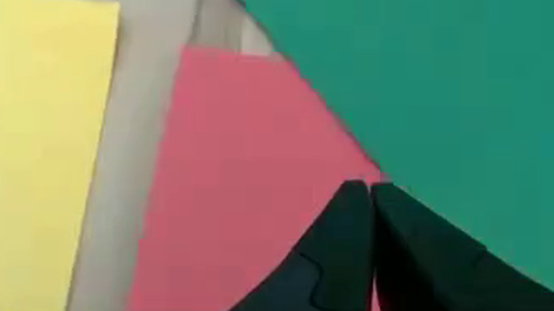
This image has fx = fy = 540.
1. How far away from the viewer does the spot at pixel x=303, y=151 sit (cm)?
~18.5 centimeters.
2. What is the true 3D distance from the spot at pixel x=365, y=246 to the spot at pixel x=84, y=184 (cm)?
~12.9 centimeters.
3. When you look at this photo, can you tell me which of the two, the spot at pixel x=365, y=246 or the spot at pixel x=41, y=87, is positioned farther away from the camera that took it?
The spot at pixel x=41, y=87.
4. How far do you reckon the spot at pixel x=41, y=87 is from the spot at pixel x=91, y=47 (cm)?
~2.1 centimeters.
5. So how far away from us is the spot at pixel x=430, y=117 in this picture (cm)?
~18.9 centimeters.
6. what depth is the spot at pixel x=91, y=47 at
Use cm.
~19.2 centimeters.
